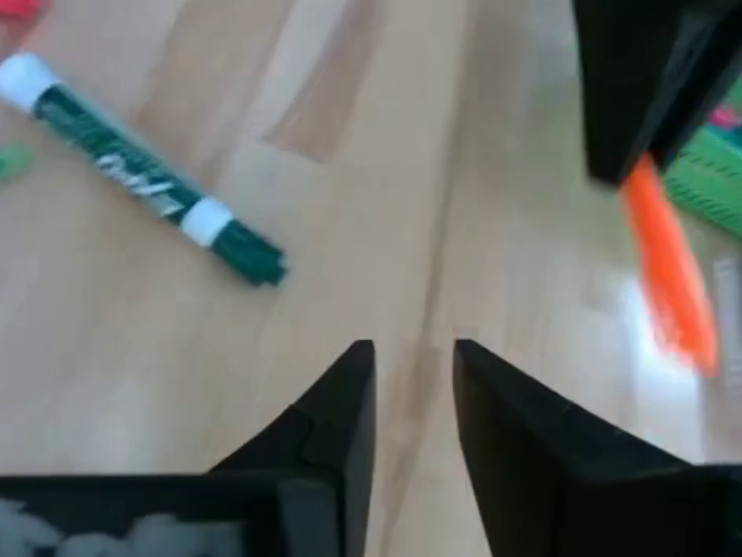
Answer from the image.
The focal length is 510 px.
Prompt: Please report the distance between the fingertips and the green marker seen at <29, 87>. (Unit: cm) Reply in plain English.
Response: It's 16.8cm.

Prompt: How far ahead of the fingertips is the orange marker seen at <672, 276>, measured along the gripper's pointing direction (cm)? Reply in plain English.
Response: 4.8cm forward.

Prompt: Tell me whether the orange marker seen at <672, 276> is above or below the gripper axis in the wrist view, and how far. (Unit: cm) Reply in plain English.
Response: Just 0.3cm up.

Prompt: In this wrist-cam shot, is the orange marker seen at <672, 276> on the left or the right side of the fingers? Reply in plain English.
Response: Confirmed: right.

